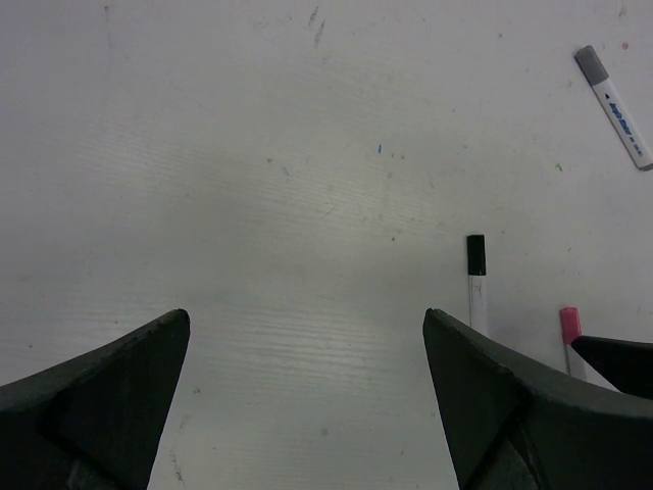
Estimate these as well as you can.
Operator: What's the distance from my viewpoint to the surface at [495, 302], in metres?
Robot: 0.314 m
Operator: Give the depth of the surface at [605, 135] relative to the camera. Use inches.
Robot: 13.3 in
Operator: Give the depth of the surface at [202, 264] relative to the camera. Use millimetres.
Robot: 248 mm
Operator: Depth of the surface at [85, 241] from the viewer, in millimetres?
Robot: 229 mm
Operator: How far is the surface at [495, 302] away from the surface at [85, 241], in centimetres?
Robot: 28.9 cm
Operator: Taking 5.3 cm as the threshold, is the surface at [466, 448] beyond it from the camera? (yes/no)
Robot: yes
